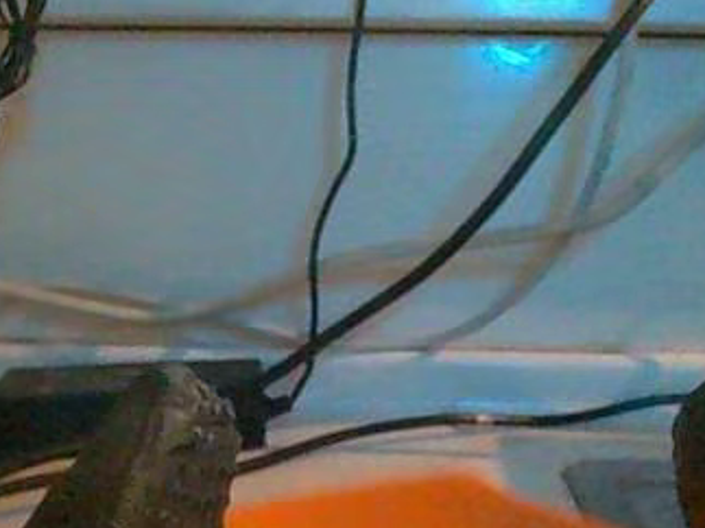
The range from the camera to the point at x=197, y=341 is 18.2 inches.
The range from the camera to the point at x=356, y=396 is 18.2 inches.
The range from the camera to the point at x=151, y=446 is 3.2 inches.
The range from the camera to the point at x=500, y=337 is 18.4 inches.
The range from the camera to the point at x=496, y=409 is 18.1 inches.
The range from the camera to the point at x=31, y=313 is 18.3 inches.
